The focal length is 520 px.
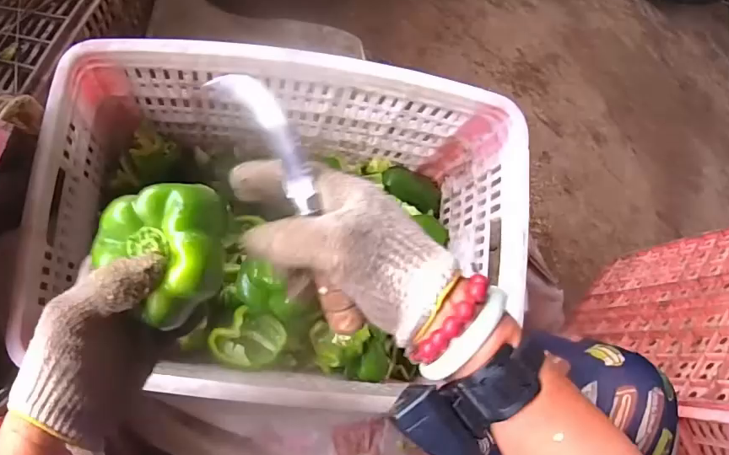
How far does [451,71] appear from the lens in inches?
36.46

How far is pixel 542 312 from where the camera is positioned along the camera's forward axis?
84.4 centimetres

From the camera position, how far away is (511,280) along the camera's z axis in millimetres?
540

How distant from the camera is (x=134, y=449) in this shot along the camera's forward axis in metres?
0.651

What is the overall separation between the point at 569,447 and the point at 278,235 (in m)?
0.214

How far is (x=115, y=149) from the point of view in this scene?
0.640m

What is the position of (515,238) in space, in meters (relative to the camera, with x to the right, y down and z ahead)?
(0.163, 0.006, 0.550)

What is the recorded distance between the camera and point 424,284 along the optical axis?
11.32 inches

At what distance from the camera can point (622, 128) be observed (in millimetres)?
985

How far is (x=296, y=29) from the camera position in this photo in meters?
0.823

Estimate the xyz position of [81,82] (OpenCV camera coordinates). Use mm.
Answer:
(-299, -179, 503)

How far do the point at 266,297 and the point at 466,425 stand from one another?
372mm

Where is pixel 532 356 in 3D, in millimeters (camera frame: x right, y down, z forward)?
(103, 72, 295)

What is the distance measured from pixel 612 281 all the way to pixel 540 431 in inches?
24.98

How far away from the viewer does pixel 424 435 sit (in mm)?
295
